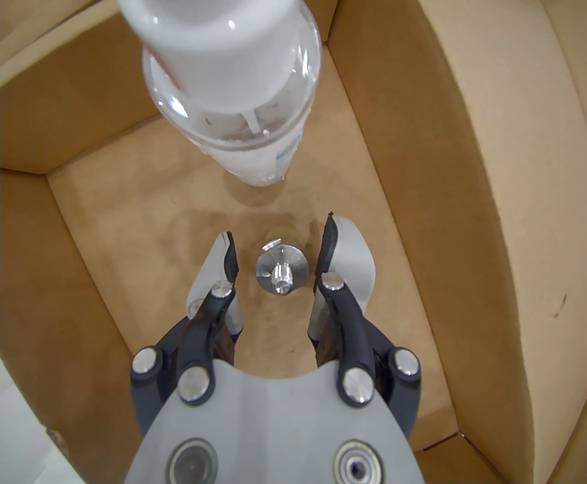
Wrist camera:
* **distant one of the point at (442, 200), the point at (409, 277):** The point at (409, 277).
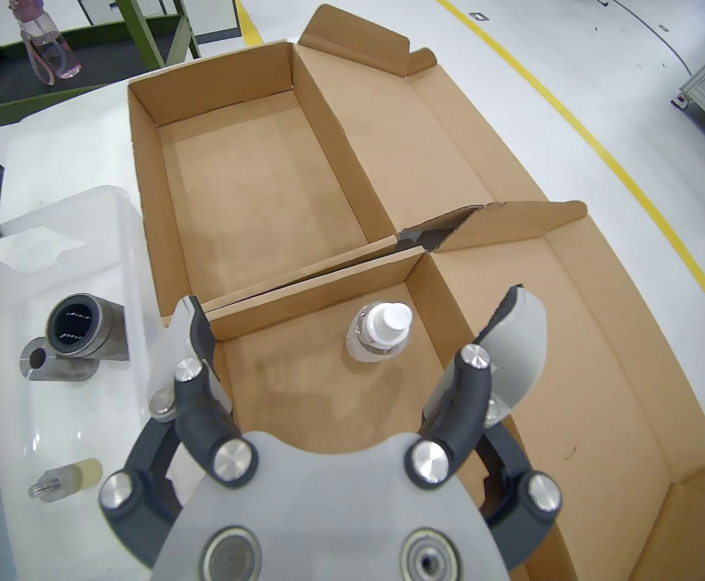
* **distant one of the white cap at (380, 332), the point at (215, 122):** The point at (215, 122).
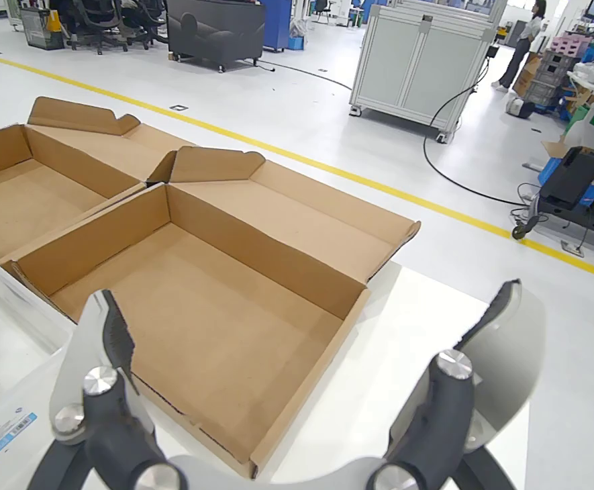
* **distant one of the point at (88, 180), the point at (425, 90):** The point at (425, 90).
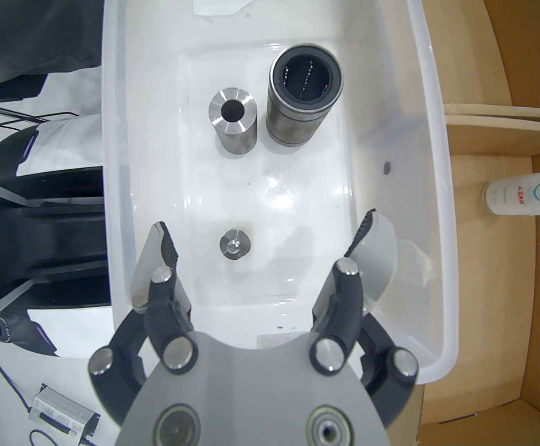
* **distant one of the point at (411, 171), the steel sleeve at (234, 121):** The steel sleeve at (234, 121).
